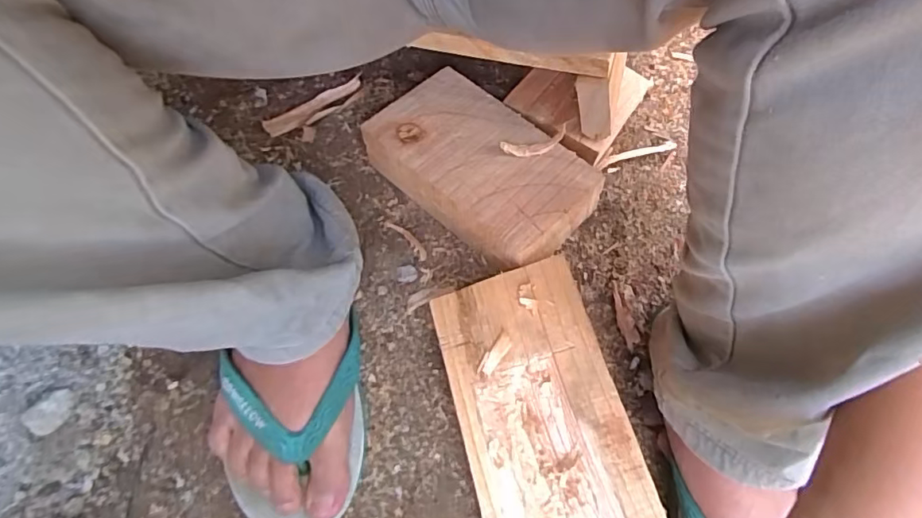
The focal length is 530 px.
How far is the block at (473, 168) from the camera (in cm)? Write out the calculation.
Opposite edges: (389, 105), (571, 234)
True size: about 21.7 cm
Size in the image = sqrt((571 - 389)^2 + (234 - 105)^2) = 223 px
Distance from the camera = focal length * true size / size in the image = 530 * 21.7 / 223 = 51.6 cm
